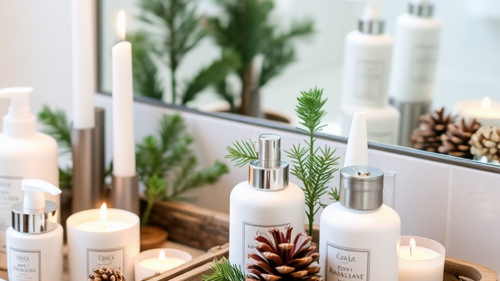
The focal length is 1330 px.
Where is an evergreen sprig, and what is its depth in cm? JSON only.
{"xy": [312, 154], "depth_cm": 124.4}
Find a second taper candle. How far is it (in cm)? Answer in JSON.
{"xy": [122, 103], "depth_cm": 137.0}
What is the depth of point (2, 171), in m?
1.35
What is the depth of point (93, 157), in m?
1.42
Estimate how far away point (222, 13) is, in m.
1.65
